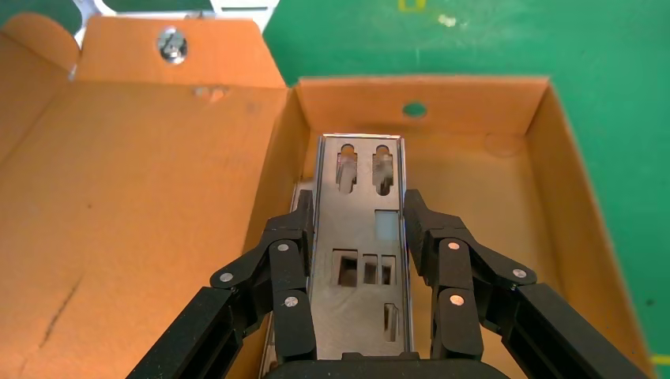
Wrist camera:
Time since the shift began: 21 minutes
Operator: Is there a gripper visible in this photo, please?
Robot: Yes, there is.
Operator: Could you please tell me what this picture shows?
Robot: A black two-fingered gripper is positioned around a silver metal piece with cut-out openings, inside an open orange-brown box.
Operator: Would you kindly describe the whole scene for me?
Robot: An open orange-brown box sits on a green surface, with a wide panel of the same colour to its left that has a metal fastener near the top. Two black jointed fingers reach in from the bottom of the view, one on either side of a silver metal piece with several cut-outs.
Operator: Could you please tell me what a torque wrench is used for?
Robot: A torque wrench is used to tighten a bolt or nut to a specific torque.
Operator: How do the spot at pixel (14, 106) and the spot at pixel (480, 286) compare, which is closer to the camera? Answer in a sentence.
Robot: The spot at pixel (480, 286) is the nearer one.
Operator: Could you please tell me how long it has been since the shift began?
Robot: 21 minutes
Operator: Figure out whether the thin silver punched metal plate seen at (363, 245) or the spot at pixel (294, 277) is nearer the camera. Tell me briefly.
Robot: the spot at pixel (294, 277)
